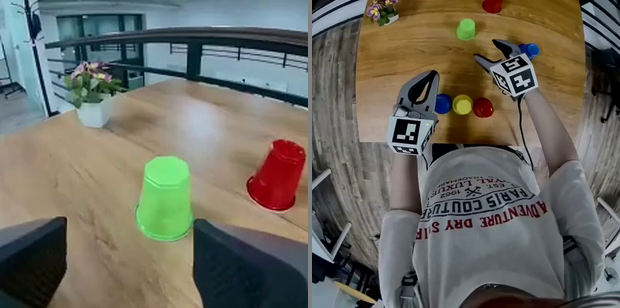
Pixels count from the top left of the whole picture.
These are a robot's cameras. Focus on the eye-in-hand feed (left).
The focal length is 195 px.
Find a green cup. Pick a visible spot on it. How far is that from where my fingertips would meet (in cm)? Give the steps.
Where the fingertips would meet: at (116, 221), depth ≈ 10.7 cm
Green cup: at (165, 199), depth ≈ 18.6 cm
Ahead = object depth − fingertip depth = 18.6 − 10.7 = 7.9 cm
Right of the fingertips ≈ 4.3 cm
Down from the fingertips ≈ 1.6 cm
Distance = √(ahead² + right² + down²) = √(7.9² + 4.3² + 1.6²) = 9.1 cm
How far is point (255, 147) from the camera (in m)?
0.340
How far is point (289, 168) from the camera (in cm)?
19.4
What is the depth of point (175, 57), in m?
6.273
